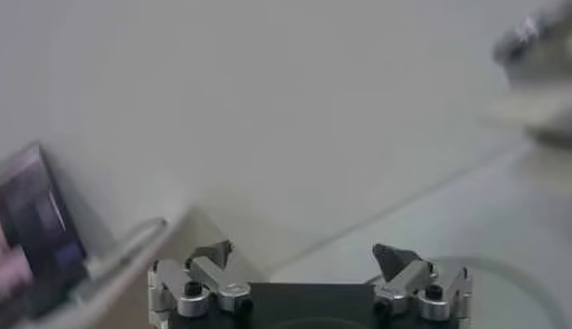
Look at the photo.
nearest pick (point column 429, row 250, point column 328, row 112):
point column 429, row 250
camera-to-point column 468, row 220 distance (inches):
20.4
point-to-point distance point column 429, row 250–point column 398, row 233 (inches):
3.4
